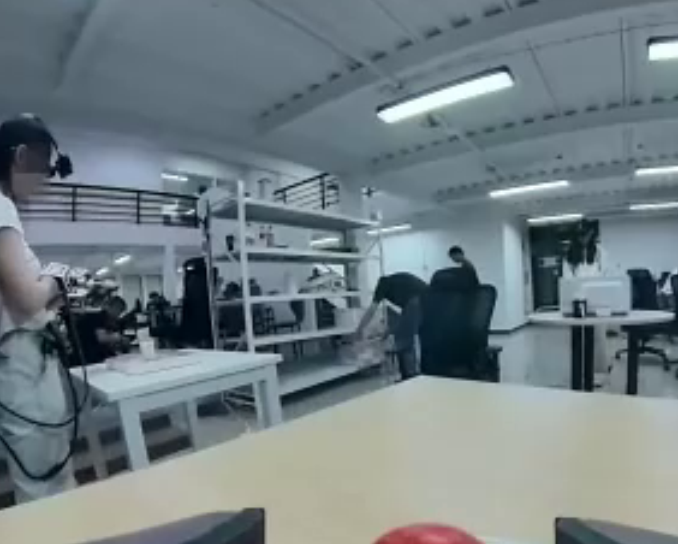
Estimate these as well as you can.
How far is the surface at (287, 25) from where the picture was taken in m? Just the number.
2.46
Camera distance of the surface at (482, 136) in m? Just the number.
4.09
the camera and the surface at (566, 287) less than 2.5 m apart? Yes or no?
Yes.
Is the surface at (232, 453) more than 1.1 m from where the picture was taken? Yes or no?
No.
